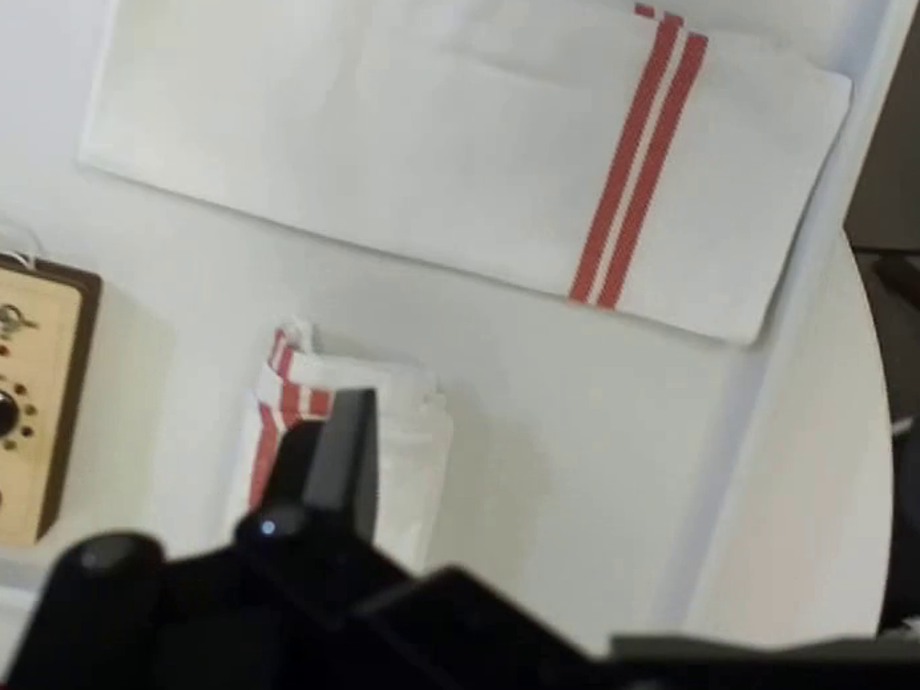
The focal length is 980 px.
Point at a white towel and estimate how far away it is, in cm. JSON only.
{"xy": [374, 89], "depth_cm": 47.6}
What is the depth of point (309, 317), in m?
0.503
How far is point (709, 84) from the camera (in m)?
0.469
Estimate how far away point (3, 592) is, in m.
0.528
